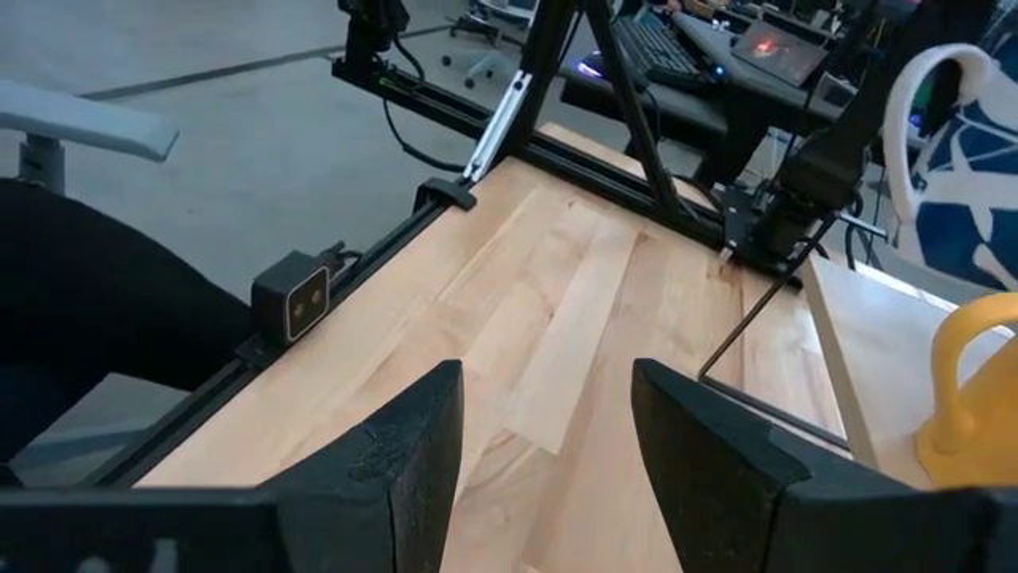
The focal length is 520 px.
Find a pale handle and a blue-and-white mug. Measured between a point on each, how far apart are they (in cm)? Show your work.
Pale handle: at (966, 54), depth ≈ 24.8 cm
Blue-and-white mug: at (956, 193), depth ≈ 25.8 cm
Offset across the image ≈ 6.5 cm
Depth offset = 25.8 − 24.8 = 1.0 cm
Total distance = √(offset across the image² + depth offset²) = √(6.5² + 1.0²) = 6.6 cm
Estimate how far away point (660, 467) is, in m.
0.09
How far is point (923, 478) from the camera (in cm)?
22.1
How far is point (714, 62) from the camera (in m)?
0.96
